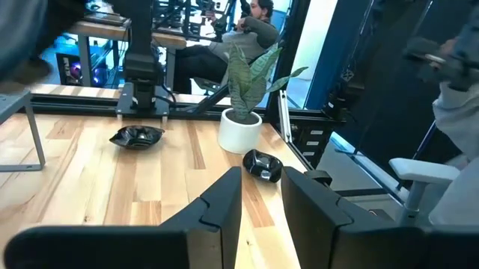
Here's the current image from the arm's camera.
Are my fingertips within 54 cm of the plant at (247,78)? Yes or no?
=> Yes
